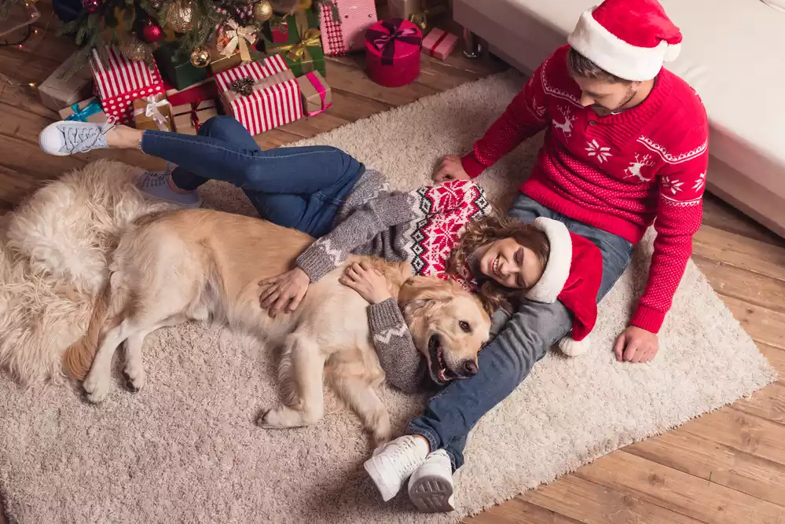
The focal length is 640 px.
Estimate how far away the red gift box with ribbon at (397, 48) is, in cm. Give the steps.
Endpoints: (393, 18), (393, 87)
Physical size ≈ 33.6 cm
Apparent size = 87 - 18 = 69 px
Depth = focal length · physical size / apparent size = 640 · 33.6 / 69 = 311.7 cm
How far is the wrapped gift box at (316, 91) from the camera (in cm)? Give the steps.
Endpoints: (311, 71), (320, 113)
Physical size ≈ 20.1 cm
Apparent size = √((320 - 311)² + (113 - 71)²) = 43 px
Depth = focal length · physical size / apparent size = 640 · 20.1 / 43 = 299.2 cm
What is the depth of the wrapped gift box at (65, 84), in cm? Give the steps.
Endpoints: (38, 92), (91, 69)
Physical size ≈ 26.9 cm
Apparent size = √((91 - 38)² + (92 - 69)²) = 58 px
Depth = focal length · physical size / apparent size = 640 · 26.9 / 58 = 296.8 cm
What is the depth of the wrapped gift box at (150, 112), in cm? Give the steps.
Endpoints: (133, 112), (171, 112)
Physical size ≈ 17.0 cm
Apparent size = 171 - 133 = 38 px
Depth = focal length · physical size / apparent size = 640 · 17.0 / 38 = 286.3 cm
